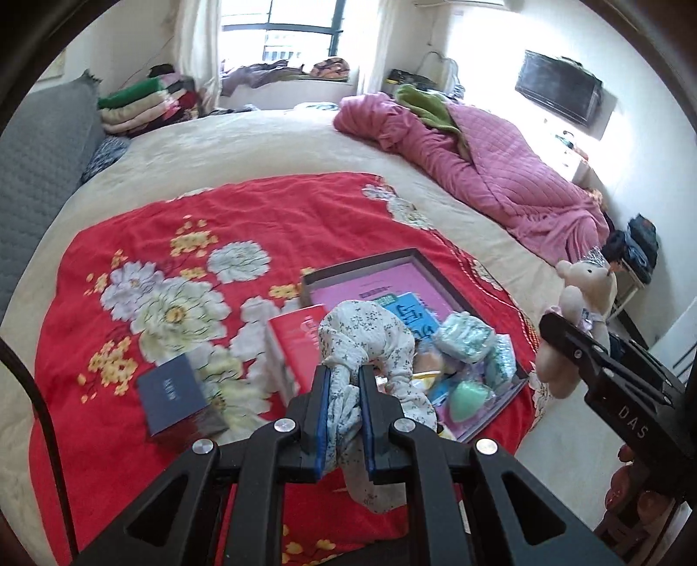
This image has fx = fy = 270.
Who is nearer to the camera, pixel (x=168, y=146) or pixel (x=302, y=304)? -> pixel (x=302, y=304)
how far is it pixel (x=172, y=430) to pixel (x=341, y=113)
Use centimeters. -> 123.8
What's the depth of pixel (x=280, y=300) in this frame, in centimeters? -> 38.2
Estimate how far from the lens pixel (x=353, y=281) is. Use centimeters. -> 42.2
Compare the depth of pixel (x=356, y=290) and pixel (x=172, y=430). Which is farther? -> pixel (x=356, y=290)
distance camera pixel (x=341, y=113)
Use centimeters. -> 96.1
